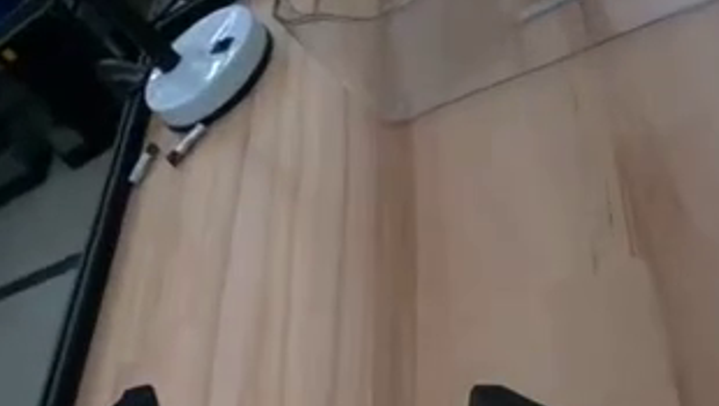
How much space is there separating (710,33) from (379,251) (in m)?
0.203

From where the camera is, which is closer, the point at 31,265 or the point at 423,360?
the point at 423,360

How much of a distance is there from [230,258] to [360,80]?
5.89 inches

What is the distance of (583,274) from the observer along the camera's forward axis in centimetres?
37.6

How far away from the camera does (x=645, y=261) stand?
0.364 metres

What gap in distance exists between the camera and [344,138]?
54.1cm

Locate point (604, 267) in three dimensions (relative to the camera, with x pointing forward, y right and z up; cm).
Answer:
(37.2, 11.3, -3.2)

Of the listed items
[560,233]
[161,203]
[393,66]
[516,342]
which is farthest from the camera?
[161,203]

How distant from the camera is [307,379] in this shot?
16.59 inches

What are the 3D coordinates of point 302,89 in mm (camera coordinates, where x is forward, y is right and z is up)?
(609, -47, 89)

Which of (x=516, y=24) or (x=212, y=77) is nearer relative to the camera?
(x=516, y=24)

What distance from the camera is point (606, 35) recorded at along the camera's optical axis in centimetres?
46.9

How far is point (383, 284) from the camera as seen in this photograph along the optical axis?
43.6cm

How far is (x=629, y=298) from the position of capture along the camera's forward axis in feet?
1.168

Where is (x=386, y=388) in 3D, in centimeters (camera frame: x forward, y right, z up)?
(39.0, 1.3, -9.7)

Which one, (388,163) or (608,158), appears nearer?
(608,158)

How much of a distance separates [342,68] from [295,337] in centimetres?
17.6

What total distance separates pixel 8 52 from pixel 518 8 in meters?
2.387

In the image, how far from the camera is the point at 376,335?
0.416 meters

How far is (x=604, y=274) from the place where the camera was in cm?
37.1

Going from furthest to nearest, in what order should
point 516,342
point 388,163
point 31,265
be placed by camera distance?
point 31,265, point 388,163, point 516,342

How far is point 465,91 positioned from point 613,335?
20.7 cm

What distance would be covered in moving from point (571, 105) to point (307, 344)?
199 millimetres
